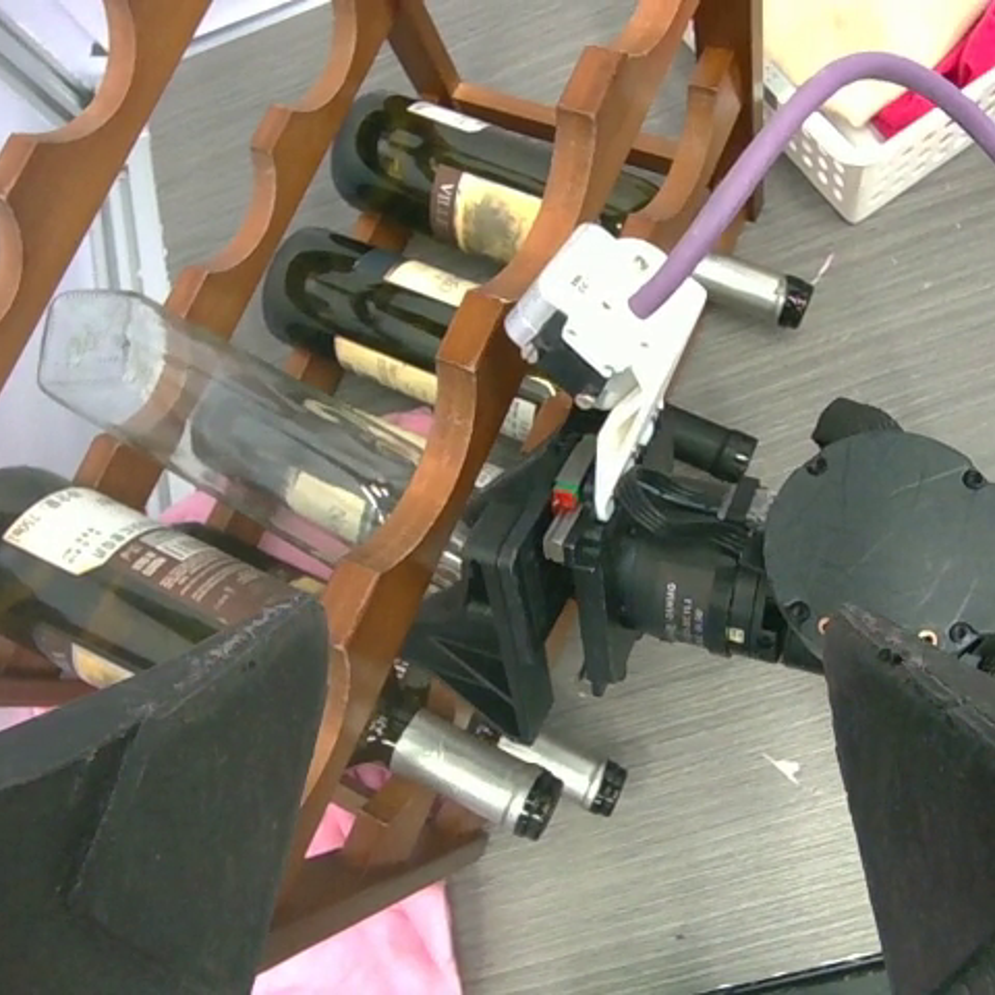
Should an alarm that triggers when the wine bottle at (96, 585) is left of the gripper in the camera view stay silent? No.
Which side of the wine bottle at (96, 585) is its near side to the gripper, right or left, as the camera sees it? Right.
